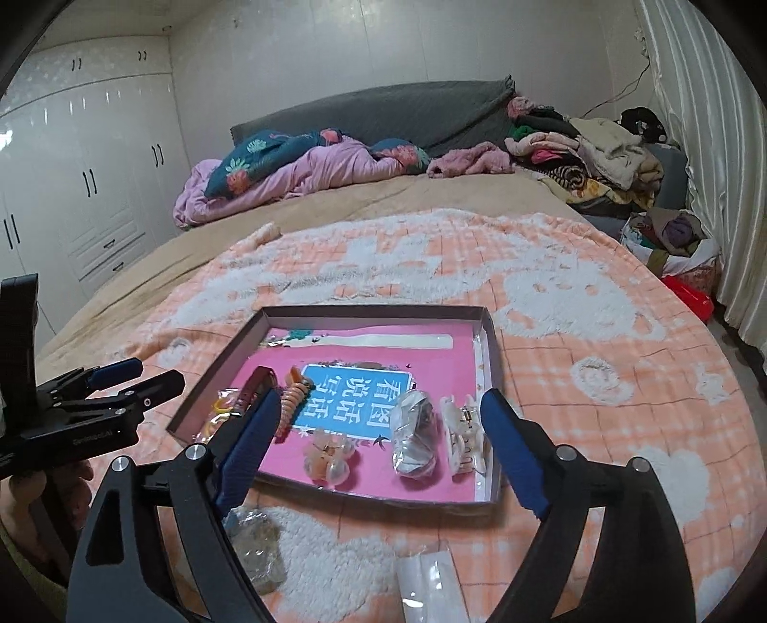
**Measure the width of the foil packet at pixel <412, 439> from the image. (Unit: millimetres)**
Best guess: 35 millimetres.

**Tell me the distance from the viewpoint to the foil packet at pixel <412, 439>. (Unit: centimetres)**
Roughly 21.0 centimetres from the viewpoint.

